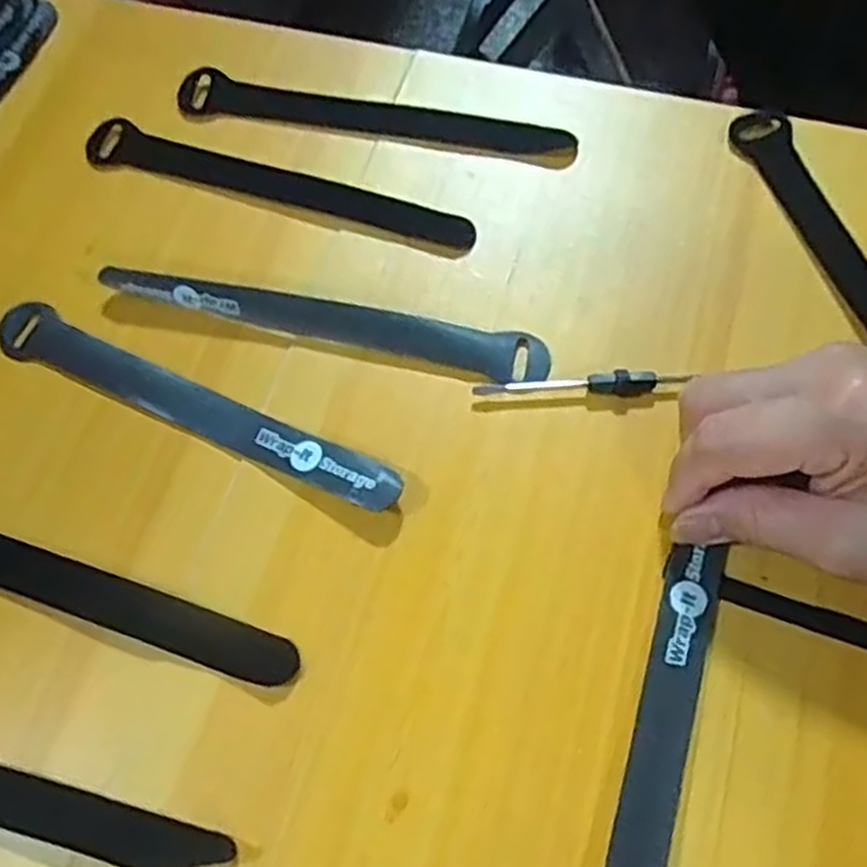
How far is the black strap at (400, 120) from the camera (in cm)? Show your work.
Edges: (178, 88), (574, 138)
Real span: about 19.3 cm
Span in pixels = sqrt((574 - 178)^2 + (138 - 88)^2) = 399 px
Focal length: about 790 px
Distance = focal length * real span / span in pixels = 790 * 19.3 / 399 = 38.2 cm
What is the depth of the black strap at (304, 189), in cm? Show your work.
Edges: (90, 137), (476, 230)
Real span: about 18.6 cm
Span in pixels = sqrt((476 - 90)^2 + (230 - 137)^2) = 397 px
Distance = focal length * real span / span in pixels = 790 * 18.6 / 397 = 37.0 cm
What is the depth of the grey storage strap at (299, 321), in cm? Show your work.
Edges: (99, 282), (551, 358)
Real span: about 19.4 cm
Span in pixels = sqrt((551 - 99)^2 + (358 - 282)^2) = 458 px
Distance = focal length * real span / span in pixels = 790 * 19.4 / 458 = 33.5 cm
